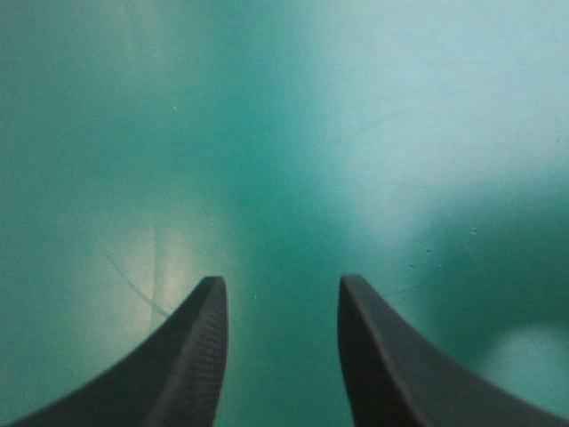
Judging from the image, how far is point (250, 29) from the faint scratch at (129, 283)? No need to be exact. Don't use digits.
Nineteen centimetres.
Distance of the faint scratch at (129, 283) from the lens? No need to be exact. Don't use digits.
Thirty centimetres.
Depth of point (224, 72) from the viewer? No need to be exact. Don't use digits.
Thirty centimetres.
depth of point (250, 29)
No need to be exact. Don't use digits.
Thirty centimetres.
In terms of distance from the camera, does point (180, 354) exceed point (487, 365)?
Nope.
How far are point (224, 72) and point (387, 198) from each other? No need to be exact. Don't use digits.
Fourteen centimetres.
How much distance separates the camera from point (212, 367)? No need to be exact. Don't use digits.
Ten centimetres.
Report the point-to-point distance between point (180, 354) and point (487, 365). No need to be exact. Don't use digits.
Twenty-four centimetres.
